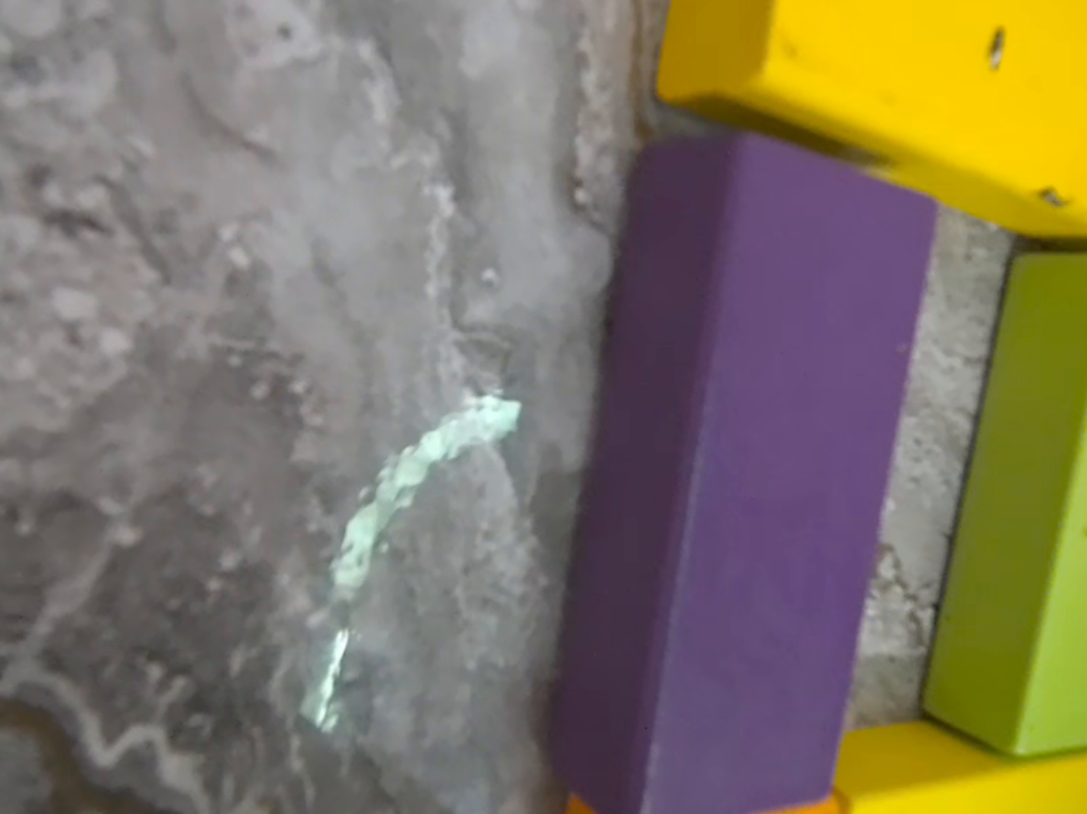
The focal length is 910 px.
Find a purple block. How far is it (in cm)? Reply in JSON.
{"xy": [770, 275], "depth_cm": 8.1}
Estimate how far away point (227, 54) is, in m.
0.069
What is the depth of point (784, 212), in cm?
8.0
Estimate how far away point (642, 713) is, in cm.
8.3
